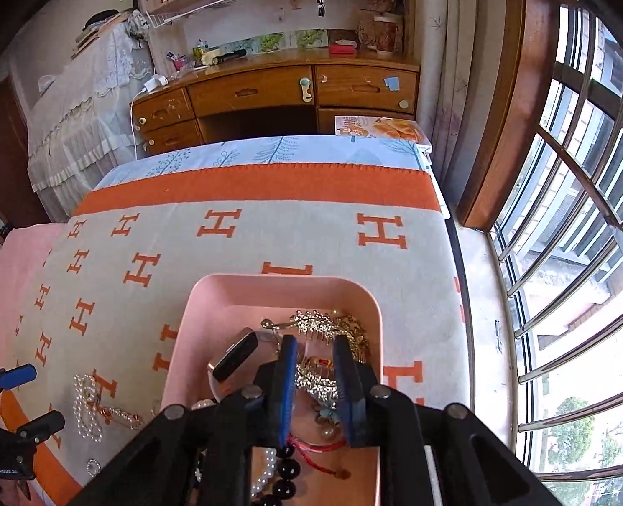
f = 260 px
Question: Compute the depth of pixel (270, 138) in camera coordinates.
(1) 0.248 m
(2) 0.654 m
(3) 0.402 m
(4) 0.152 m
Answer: 3

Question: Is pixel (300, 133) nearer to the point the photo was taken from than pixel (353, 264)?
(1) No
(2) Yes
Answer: 1

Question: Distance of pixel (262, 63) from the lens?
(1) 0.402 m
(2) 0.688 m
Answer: 2

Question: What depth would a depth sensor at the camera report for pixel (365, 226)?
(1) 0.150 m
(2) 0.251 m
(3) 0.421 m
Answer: 2

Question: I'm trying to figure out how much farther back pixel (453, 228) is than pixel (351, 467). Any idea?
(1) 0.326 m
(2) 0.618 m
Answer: 2

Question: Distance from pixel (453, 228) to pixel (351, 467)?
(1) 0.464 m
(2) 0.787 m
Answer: 2

